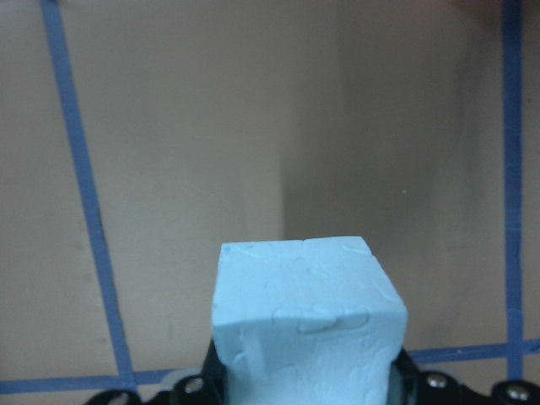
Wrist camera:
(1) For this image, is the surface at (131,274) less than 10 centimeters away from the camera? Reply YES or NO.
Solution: NO.
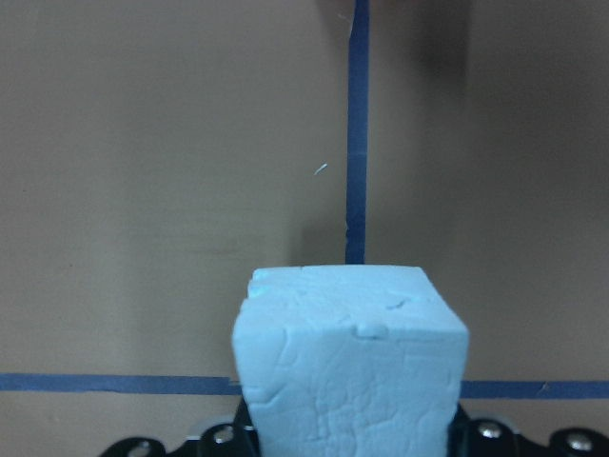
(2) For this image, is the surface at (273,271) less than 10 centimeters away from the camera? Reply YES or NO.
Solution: NO.
